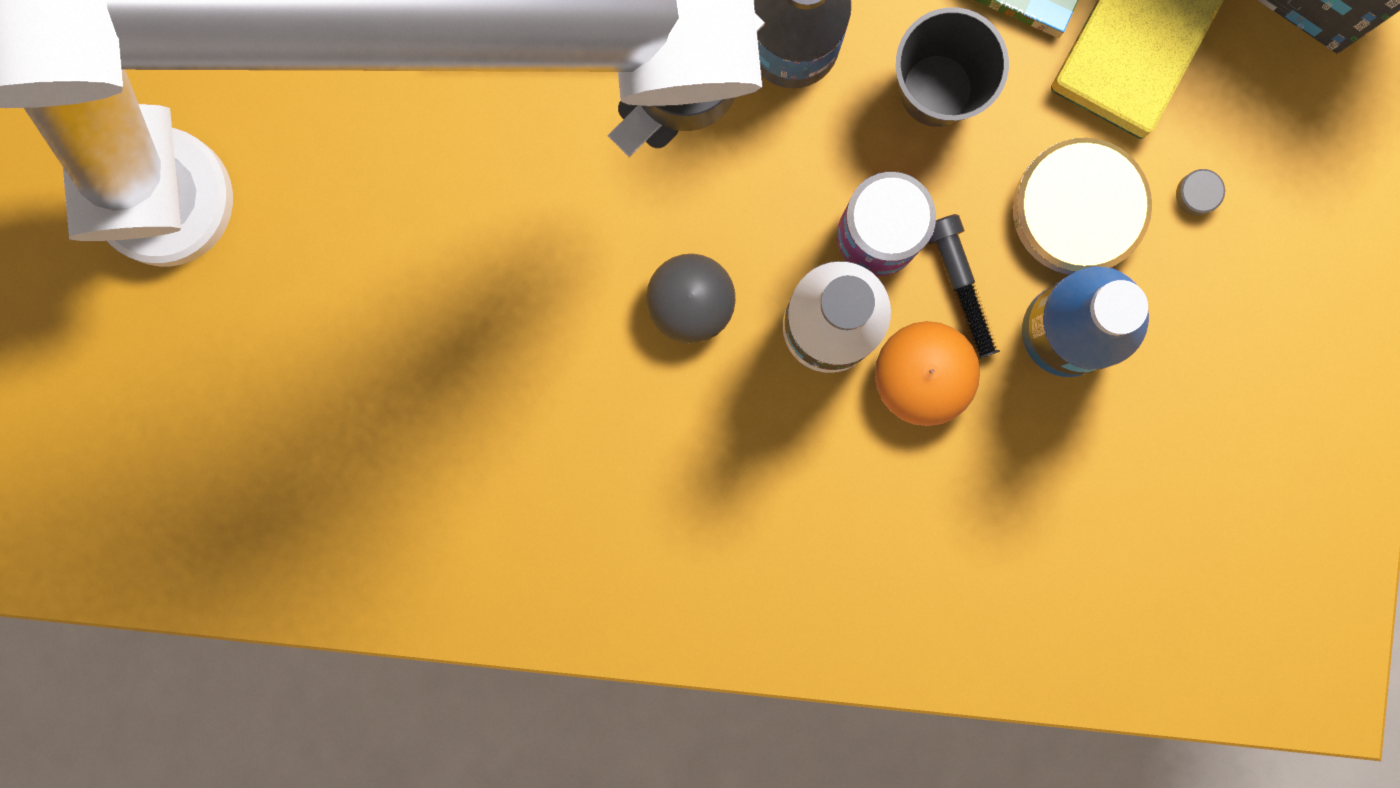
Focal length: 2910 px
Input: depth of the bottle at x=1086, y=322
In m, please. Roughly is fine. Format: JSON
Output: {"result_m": 1.7}
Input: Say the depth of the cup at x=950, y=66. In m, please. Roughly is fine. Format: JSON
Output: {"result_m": 1.9}
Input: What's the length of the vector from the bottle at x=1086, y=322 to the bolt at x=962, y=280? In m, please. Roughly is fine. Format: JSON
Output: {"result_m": 0.2}
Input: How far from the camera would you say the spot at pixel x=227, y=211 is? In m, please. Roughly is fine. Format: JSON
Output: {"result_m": 1.8}
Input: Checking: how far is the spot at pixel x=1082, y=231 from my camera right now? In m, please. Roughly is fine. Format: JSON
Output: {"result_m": 1.8}
